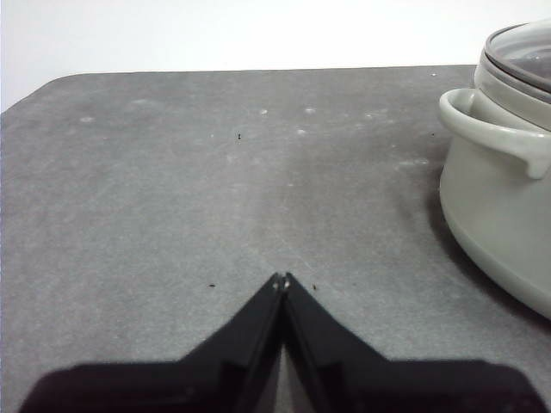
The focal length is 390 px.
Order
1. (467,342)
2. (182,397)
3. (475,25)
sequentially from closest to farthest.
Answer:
(182,397), (467,342), (475,25)

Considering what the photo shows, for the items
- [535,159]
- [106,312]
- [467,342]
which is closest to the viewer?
[535,159]

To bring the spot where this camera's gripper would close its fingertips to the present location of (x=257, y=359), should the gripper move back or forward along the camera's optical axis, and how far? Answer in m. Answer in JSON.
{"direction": "back", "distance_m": 0.051}

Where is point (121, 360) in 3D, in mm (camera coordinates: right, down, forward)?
(-94, 90, 230)

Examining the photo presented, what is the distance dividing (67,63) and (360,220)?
0.652 metres

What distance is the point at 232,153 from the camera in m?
0.443

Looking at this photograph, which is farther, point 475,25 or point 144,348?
point 475,25

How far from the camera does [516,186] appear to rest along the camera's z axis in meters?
0.217

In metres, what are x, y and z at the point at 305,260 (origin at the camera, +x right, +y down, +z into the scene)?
(0.018, 0.041, 0.298)

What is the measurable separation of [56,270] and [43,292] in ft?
0.069

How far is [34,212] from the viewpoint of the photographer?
1.166 feet

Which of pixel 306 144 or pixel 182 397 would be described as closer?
pixel 182 397

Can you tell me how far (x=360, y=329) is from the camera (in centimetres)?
24.6

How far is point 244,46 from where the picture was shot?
0.697 meters

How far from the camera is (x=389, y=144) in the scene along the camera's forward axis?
454mm

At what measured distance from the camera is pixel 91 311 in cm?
26.1

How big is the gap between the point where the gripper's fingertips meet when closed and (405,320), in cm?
14.9

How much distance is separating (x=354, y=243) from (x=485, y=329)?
108mm

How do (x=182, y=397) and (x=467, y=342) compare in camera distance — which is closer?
(x=182, y=397)

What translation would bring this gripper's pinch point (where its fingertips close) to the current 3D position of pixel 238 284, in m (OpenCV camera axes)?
(-0.031, 0.028, 0.145)

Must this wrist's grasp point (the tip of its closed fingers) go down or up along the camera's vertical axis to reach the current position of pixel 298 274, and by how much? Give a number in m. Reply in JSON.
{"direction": "down", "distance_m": 0.023}

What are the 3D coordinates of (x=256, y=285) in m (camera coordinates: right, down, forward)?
(-0.018, 0.056, 0.277)

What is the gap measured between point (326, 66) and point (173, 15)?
0.917 ft

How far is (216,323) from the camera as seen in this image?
25.1 cm

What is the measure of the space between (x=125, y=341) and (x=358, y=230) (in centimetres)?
19.2

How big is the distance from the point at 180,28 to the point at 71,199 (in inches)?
17.02

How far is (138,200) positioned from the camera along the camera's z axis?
36.8 centimetres
